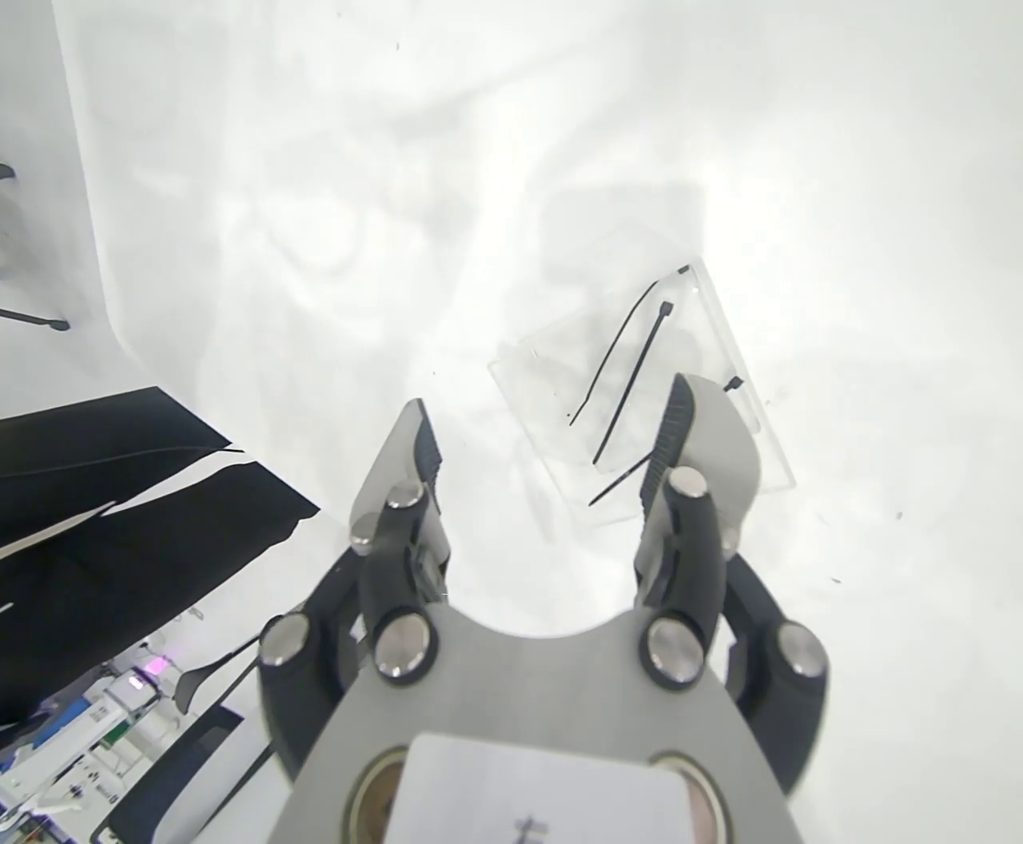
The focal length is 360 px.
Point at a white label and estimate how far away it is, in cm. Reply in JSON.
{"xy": [463, 792], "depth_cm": 4.4}
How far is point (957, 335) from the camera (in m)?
0.129
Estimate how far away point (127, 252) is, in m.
0.270
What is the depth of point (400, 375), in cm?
22.3
